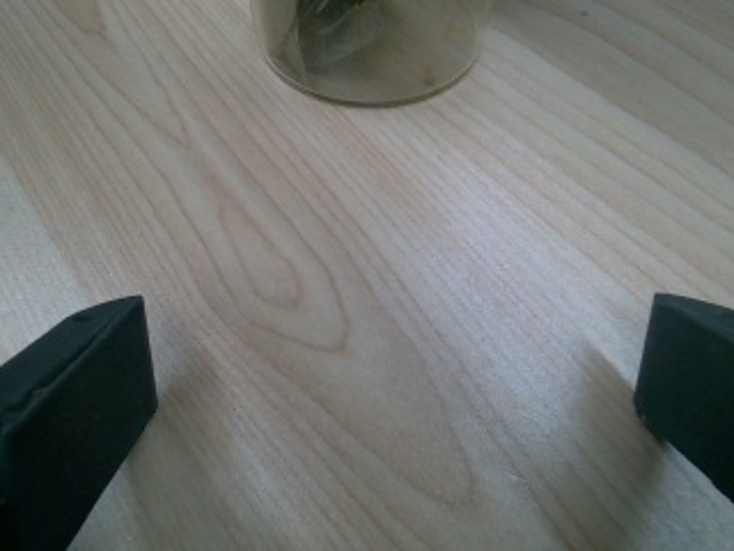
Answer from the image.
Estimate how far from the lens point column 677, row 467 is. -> 9.3 centimeters.
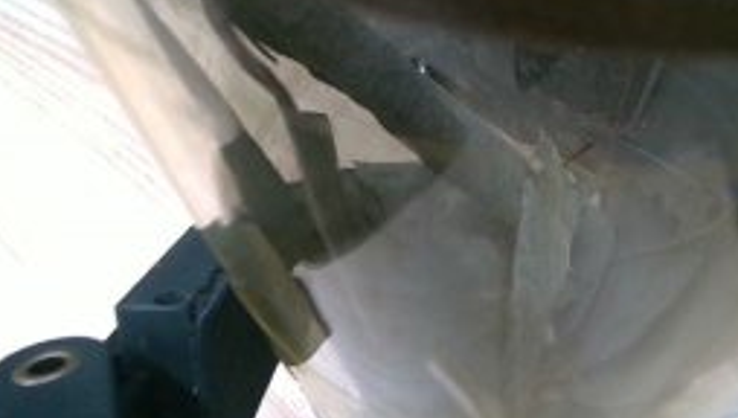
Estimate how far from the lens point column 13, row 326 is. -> 21.8 centimeters.
